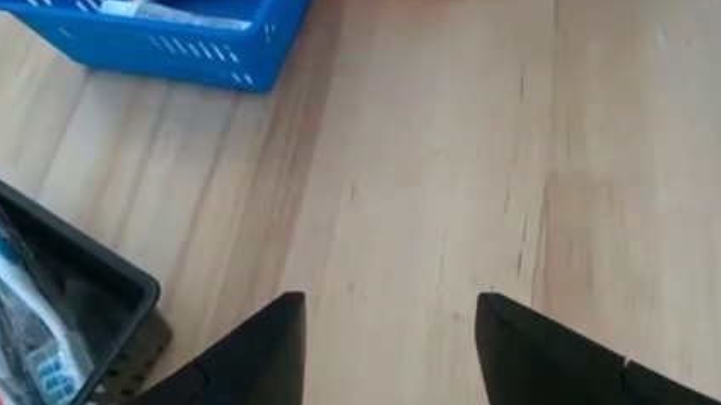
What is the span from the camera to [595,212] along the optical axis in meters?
0.243

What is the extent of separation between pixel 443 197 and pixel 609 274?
0.077 metres

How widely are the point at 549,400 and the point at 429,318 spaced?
156 millimetres

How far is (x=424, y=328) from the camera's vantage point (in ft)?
0.750

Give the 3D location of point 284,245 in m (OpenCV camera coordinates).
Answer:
(-0.035, 0.020, 0.254)

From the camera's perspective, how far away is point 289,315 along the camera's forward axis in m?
0.093

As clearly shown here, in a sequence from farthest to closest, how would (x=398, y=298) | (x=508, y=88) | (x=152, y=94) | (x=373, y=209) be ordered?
(x=152, y=94) > (x=508, y=88) > (x=373, y=209) > (x=398, y=298)

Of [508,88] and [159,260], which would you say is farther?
[508,88]

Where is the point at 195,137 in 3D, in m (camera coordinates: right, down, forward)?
(-0.087, -0.034, 0.290)

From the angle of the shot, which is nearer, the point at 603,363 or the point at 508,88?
the point at 603,363

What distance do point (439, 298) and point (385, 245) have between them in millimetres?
34

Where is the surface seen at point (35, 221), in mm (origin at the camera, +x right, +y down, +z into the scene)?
(-131, 8, 218)

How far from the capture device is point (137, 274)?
19.5 centimetres

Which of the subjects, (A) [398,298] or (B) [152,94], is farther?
(B) [152,94]

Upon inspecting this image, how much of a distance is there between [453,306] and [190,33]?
16.8 centimetres

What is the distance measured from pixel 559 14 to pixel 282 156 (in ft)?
0.537

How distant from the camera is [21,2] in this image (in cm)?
28.8

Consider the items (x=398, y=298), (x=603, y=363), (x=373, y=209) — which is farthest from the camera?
(x=373, y=209)

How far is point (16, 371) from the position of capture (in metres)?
0.206

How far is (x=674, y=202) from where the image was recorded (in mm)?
241

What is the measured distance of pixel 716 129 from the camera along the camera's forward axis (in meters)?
0.255

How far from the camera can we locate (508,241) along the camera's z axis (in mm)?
242

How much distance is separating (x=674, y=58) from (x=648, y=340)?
14.3 centimetres
